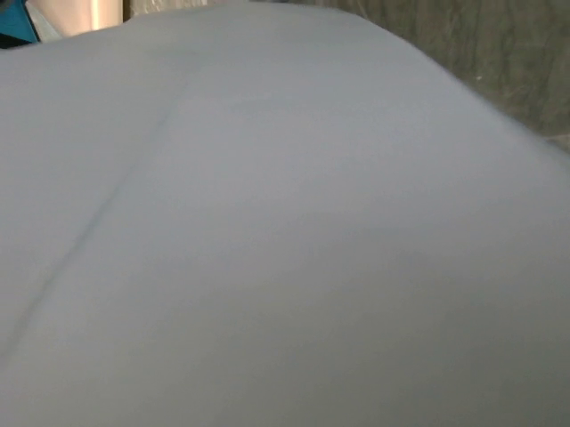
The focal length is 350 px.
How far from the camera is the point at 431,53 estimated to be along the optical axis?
7.48 inches

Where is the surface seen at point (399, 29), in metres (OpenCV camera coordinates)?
(0.065, -0.105, 0.194)

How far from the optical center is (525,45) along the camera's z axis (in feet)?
0.537

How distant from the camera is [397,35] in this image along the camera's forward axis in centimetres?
19.6

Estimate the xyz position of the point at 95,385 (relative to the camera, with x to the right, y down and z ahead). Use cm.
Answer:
(-1.7, 1.5, 3.1)

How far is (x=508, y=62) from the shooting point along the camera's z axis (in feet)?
0.560

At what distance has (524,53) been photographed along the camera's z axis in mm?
165

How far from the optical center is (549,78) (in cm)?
16.4

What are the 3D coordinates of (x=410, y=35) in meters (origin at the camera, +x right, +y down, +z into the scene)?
(0.070, -0.100, 0.192)

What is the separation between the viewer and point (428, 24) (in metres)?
0.184

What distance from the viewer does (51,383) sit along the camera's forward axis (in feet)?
0.100

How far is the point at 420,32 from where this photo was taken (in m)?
0.188
